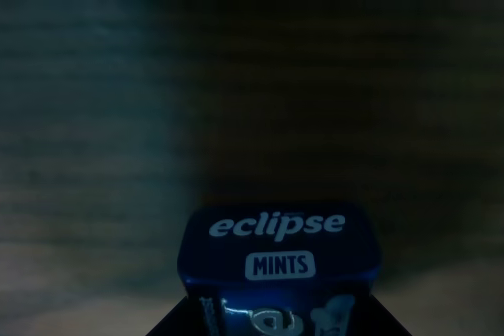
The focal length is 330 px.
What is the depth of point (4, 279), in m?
0.089
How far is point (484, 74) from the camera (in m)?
0.062
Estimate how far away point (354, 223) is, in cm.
7.0
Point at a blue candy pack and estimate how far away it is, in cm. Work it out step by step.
Location: (279, 260)
Opposite edges: (182, 281), (373, 281)
Size in pixels = 373 - 182 = 191 px
Physical size ≈ 3.6 cm
Distance from the camera = focal length · physical size / size in pixels = 330 · 3.6 / 191 = 6.2 cm
